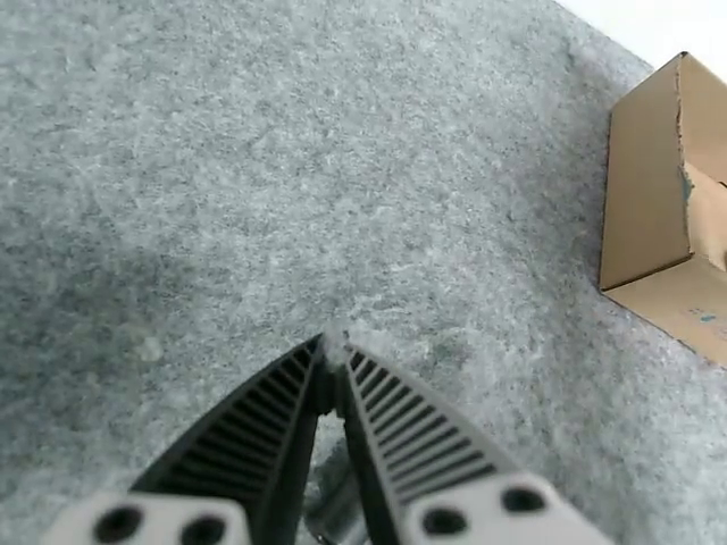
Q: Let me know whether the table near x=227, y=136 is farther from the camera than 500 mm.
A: No.
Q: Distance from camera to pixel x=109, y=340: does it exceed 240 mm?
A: No.
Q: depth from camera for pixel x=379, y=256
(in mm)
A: It's about 211 mm away.
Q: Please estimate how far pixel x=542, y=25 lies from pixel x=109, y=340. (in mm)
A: Best guess: 329 mm.
